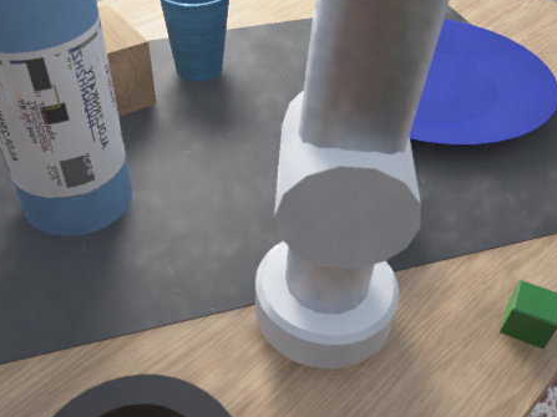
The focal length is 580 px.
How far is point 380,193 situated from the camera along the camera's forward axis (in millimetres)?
269

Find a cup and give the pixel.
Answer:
(196,24)

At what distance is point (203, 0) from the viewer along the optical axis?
59.6 centimetres

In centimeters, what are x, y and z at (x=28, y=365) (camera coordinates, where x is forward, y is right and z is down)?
(35.7, -16.0, 10.0)

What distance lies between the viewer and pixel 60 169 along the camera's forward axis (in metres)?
0.393

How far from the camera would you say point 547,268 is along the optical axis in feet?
1.436

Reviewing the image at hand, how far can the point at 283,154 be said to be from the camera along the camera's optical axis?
11.91 inches

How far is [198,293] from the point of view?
404 millimetres

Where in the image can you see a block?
(532, 314)

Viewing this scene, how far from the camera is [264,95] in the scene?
587 mm

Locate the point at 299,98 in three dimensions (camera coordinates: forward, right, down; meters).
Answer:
(0.318, 0.011, -0.060)

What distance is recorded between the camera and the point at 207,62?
586mm
